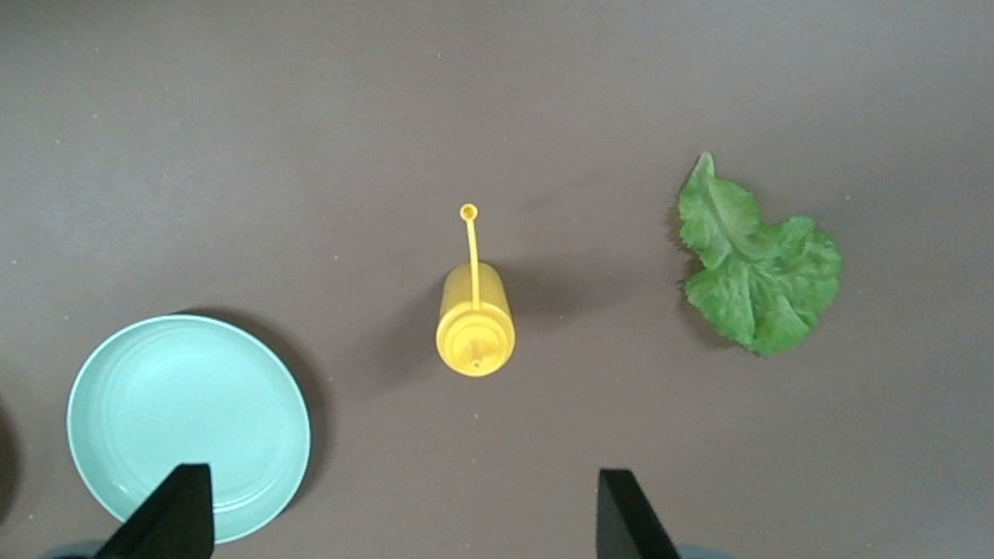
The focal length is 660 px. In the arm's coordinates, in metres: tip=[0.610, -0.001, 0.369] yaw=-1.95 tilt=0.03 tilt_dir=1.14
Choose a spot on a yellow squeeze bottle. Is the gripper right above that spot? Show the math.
Yellow squeeze bottle: at (474, 335)
Spot straight below the gripper: (450, 264)
Gap right in the picture ≈ 0.018 m
Gap up in the picture ≈ -0.020 m
Picture right, in the arm's axes = (cos(yaw), sin(yaw)) = (cos(-1.95), sin(-1.95)) = (-0.370, -0.929)
Picture up, in the arm's axes = (-sin(yaw), cos(yaw)) = (0.929, -0.370)
Move = gap right * picture right + gap up * picture up = 0.018 * (-0.370, -0.929) + (-0.020) * (0.929, -0.370) = (-0.025, -0.009) m
Goal = tip + move = (0.610, -0.001) + (-0.025, -0.009) = (0.585, -0.010) m
Distance to move = sqrt((-0.025)^2 + (-0.009)^2) = 0.027 m
Lined up (within 0.02 m)? 0.027 >= 0.02, so no
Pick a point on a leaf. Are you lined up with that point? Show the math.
Leaf: at (765, 284)
Spot straight below the gripper: (450, 264)
Gap right in the picture ≈ 0.249 m
Gap up in the picture ≈ -0.018 m
Picture right, in the arm's axes = (cos(yaw), sin(yaw)) = (cos(-1.95), sin(-1.95)) = (-0.370, -0.929)
Picture up, in the arm's axes = (-sin(yaw), cos(yaw)) = (0.929, -0.370)
Move = gap right * picture right + gap up * picture up = 0.249 * (-0.370, -0.929) + (-0.018) * (0.929, -0.370) = (-0.109, -0.225) m
Goal = tip + move = (0.610, -0.001) + (-0.109, -0.225) = (0.501, -0.226) m
Distance to move = sqrt((-0.109)^2 + (-0.225)^2) = 0.250 m
Lined up (within 0.02 m)? 0.250 >= 0.02, so no
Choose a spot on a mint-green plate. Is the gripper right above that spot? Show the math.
Mint-green plate: at (180, 386)
Spot straight below the gripper: (450, 264)
Gap right in the picture ≈ -0.228 m
Gap up in the picture ≈ -0.100 m
Picture right, in the arm's axes = (cos(yaw), sin(yaw)) = (cos(-1.95), sin(-1.95)) = (-0.370, -0.929)
Picture up, in the arm's axes = (-sin(yaw), cos(yaw)) = (0.929, -0.370)
Move = gap right * picture right + gap up * picture up = -0.228 * (-0.370, -0.929) + (-0.100) * (0.929, -0.370) = (-0.009, 0.249) m
Goal = tip + move = (0.610, -0.001) + (-0.009, 0.249) = (0.601, 0.248) m
Distance to move = sqrt((-0.009)^2 + 0.249^2) = 0.249 m
Lined up (within 0.02 m)? 0.249 >= 0.02, so no
